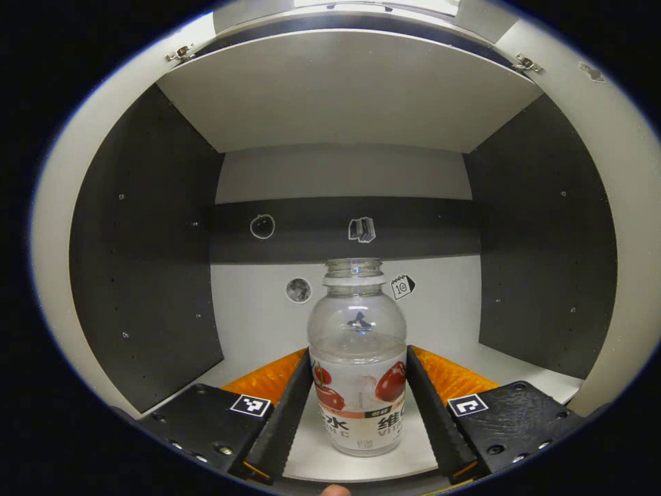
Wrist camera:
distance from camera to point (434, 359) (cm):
11
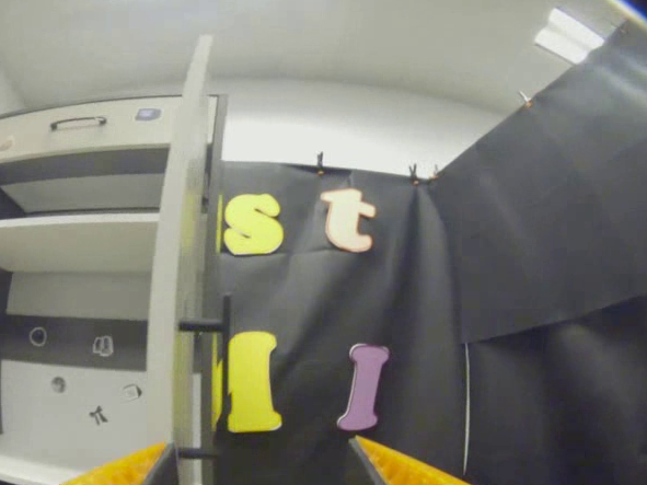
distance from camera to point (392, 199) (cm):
120
